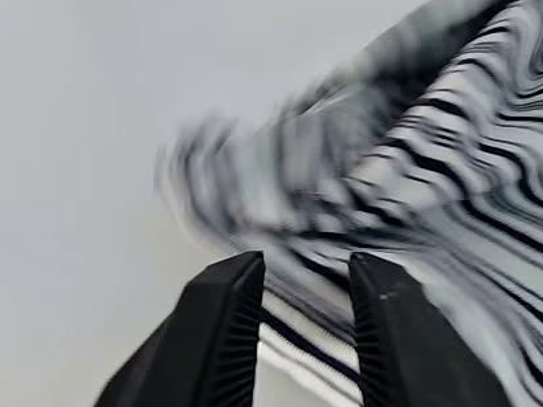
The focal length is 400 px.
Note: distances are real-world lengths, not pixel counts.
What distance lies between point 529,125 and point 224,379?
0.541ft

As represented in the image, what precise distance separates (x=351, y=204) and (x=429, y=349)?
8.9cm

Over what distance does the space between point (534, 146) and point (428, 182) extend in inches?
2.10

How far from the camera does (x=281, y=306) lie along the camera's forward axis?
125 millimetres

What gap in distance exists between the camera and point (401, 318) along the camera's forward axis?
0.06m

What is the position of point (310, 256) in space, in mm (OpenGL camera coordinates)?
(13, -18, -134)

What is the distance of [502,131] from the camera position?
16.1cm

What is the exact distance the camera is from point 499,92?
0.554ft

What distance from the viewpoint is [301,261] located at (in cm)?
13.4

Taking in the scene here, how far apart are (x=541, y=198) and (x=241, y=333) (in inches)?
5.50

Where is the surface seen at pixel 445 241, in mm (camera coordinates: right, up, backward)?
(65, -14, -144)

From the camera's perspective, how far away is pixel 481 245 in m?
0.14

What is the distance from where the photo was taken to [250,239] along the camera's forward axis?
0.460ft

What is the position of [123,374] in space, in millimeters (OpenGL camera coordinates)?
(-22, -26, -62)

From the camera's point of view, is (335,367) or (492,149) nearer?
(335,367)

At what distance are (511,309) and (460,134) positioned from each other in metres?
0.07

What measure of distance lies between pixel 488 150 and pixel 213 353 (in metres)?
0.14

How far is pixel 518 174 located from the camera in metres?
0.15

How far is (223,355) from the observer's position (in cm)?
6.3
